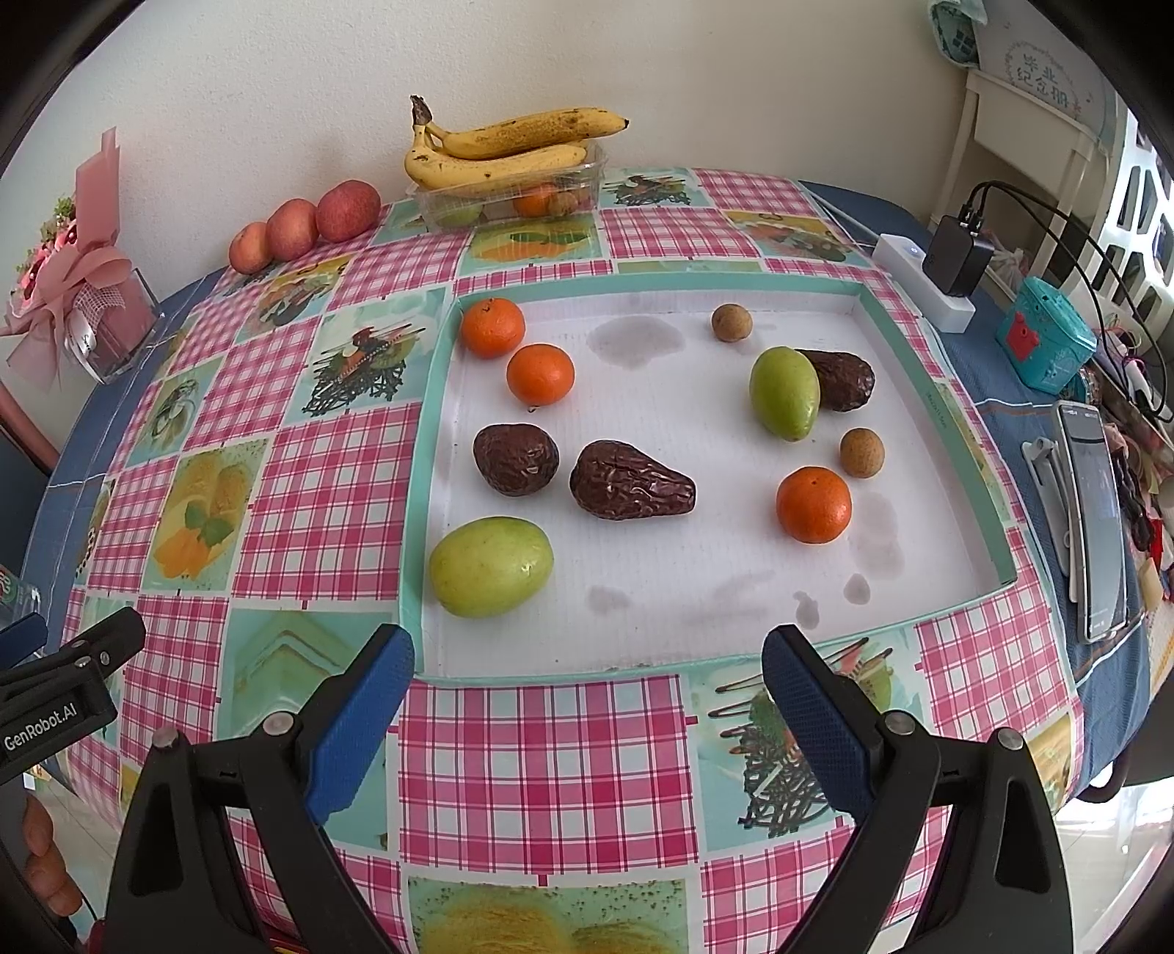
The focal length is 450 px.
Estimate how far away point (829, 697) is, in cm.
7.4
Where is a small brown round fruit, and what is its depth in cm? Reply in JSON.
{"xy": [862, 452], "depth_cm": 19.7}
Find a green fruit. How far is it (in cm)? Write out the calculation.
Position in the image: (491, 564)
Edges: (433, 589), (549, 541)
Size in the image = √((549 - 433)² + (589 - 541)²) = 126 px
Actual size ≈ 4.9 cm
Distance from the camera = focal length × actual size / size in the image = 450 × 4.9 / 126 = 17.5 cm
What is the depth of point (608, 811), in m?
0.15
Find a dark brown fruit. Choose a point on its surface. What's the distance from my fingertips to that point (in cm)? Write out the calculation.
Where the fingertips would meet: at (588, 628), depth ≈ 12.9 cm
Dark brown fruit: at (617, 481), depth ≈ 18.6 cm
Forward = object depth - fingertip depth = 18.6 - 12.9 = 5.7 cm
Right of the fingertips ≈ 1.2 cm
Down from the fingertips ≈ -4.6 cm
Total distance = √(forward² + right² + down²) = √(5.7² + 1.2² + (-4.6)²) = 7.4 cm
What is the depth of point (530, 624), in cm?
18.7
